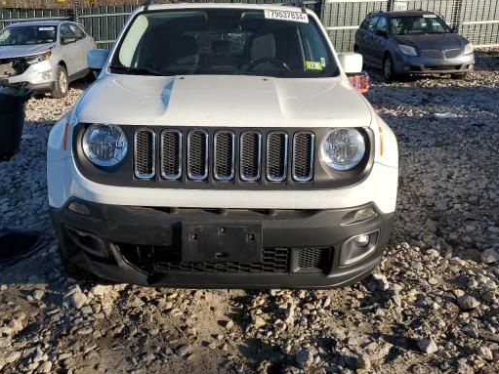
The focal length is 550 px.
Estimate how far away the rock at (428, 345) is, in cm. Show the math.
Endpoints: (417, 345), (437, 345)
True size ≈ 10.6 cm
Apparent size = 437 - 417 = 20 px
Depth = focal length * true size / apparent size = 550 * 10.6 / 20 = 291.5 cm
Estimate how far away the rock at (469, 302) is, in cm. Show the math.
Endpoints: (456, 302), (479, 302)
True size ≈ 14.2 cm
Apparent size = 479 - 456 = 23 px
Depth = focal length * true size / apparent size = 550 * 14.2 / 23 = 339.6 cm
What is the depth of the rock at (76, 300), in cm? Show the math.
Endpoints: (71, 305), (84, 293)
True size ≈ 11.0 cm
Apparent size = sqrt((84 - 71)^2 + (305 - 293)^2) = 18 px
Depth = focal length * true size / apparent size = 550 * 11.0 / 18 = 336.1 cm
